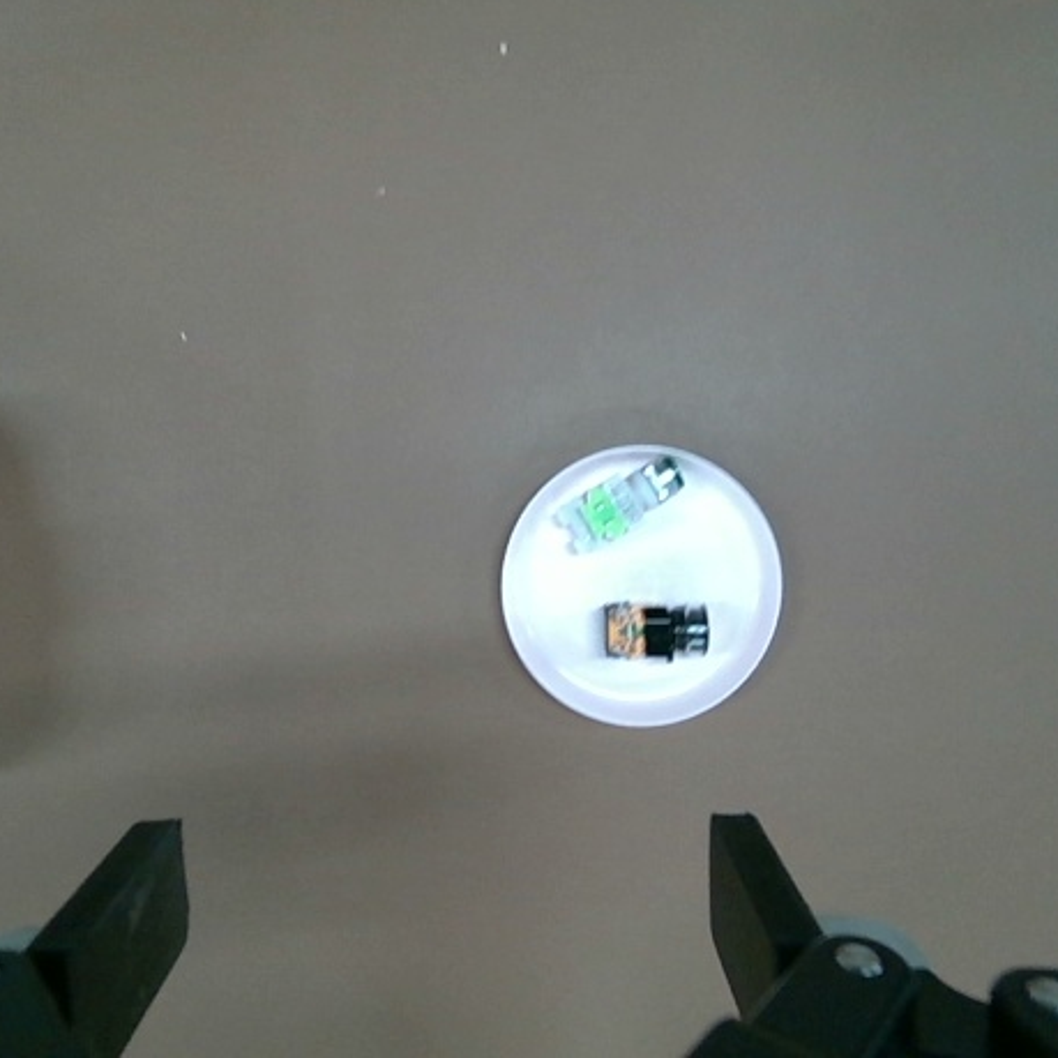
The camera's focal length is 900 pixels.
Input: Looking at the plate, how wide is it?
a: 0.317 meters
b: 0.540 meters
c: 0.185 meters
d: 0.109 meters
Output: c: 0.185 meters
